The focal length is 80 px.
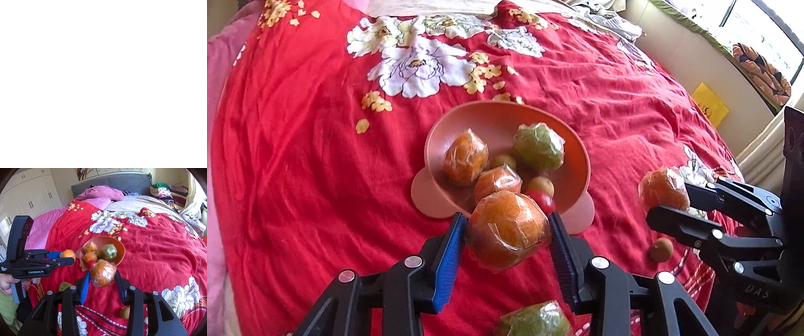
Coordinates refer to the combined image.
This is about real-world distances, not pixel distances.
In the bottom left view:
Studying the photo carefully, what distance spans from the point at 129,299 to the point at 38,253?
0.21 metres

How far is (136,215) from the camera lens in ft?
1.39

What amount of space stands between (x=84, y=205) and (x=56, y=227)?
244 millimetres

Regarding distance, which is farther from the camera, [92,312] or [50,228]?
[50,228]

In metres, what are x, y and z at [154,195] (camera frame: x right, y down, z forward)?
(1.085, -1.195, 1.030)

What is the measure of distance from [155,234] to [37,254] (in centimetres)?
38.0

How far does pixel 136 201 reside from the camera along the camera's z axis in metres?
0.79

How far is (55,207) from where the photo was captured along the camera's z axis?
2.03 meters

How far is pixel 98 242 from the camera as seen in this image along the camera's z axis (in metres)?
0.29

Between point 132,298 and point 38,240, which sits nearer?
point 132,298

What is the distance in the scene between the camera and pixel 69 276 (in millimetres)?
225

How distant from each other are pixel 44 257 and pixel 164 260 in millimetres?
335

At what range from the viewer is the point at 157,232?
24.7 centimetres

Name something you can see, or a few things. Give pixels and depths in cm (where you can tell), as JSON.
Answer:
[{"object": "bowl", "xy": [120, 248], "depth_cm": 23.4}, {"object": "red tomato", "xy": [91, 264]}]

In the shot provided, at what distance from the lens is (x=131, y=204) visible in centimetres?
69.1

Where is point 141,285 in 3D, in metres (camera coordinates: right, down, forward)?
(0.087, 0.073, 0.152)

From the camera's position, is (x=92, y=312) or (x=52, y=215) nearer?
(x=92, y=312)

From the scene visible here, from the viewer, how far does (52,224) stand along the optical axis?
0.38 m
